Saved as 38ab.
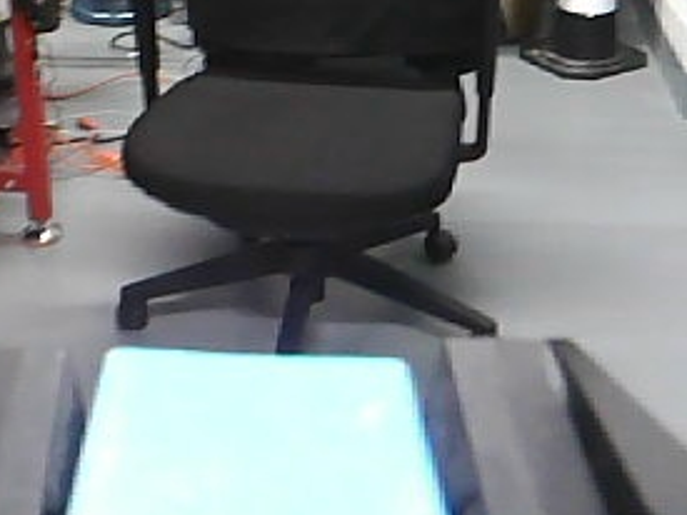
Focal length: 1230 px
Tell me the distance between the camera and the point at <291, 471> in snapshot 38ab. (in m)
about 0.09 meters
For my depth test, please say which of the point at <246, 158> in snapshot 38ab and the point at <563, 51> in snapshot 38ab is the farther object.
the point at <563, 51> in snapshot 38ab
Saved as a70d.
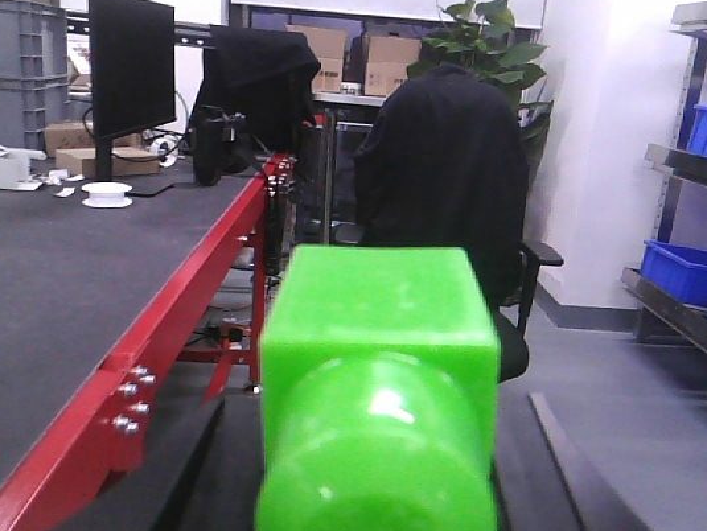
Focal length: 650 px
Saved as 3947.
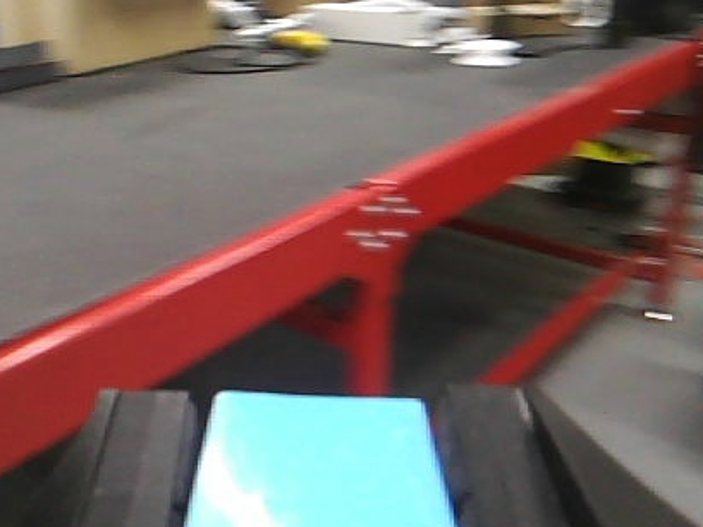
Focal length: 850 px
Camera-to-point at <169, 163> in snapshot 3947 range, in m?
about 1.17 meters
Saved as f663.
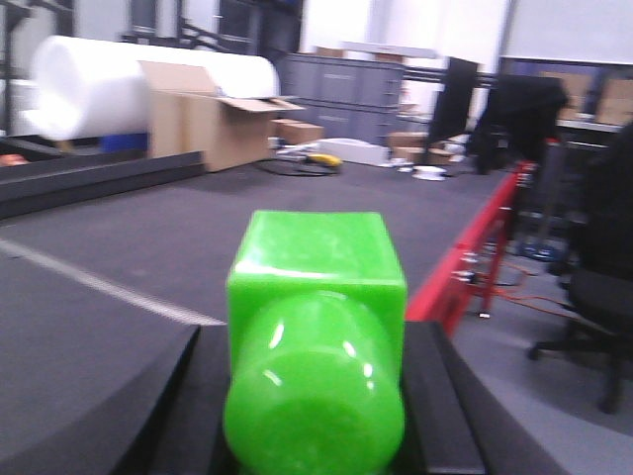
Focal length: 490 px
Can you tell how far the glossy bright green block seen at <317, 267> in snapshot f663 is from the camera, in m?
about 0.10 meters
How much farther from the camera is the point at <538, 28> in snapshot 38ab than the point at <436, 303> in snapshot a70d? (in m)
3.15 meters
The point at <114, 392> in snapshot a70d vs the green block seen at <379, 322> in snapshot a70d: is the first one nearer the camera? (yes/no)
no
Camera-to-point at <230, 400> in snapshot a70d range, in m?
about 0.11 meters
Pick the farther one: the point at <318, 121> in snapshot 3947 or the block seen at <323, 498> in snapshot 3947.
the point at <318, 121> in snapshot 3947
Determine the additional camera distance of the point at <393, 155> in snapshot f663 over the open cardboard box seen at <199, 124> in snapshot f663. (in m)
about 0.61 meters
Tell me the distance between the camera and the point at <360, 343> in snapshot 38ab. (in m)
about 2.02 meters
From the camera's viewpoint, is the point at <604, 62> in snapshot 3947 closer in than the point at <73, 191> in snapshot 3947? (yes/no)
no
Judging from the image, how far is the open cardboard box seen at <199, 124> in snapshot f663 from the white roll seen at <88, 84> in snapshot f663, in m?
about 0.38 meters
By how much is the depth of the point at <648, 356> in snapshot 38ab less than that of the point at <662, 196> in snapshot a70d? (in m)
0.74 meters
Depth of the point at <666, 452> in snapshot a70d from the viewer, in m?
about 2.09 meters
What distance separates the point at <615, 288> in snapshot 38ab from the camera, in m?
about 2.21 meters
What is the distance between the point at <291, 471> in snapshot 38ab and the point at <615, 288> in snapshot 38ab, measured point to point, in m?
about 2.17 meters
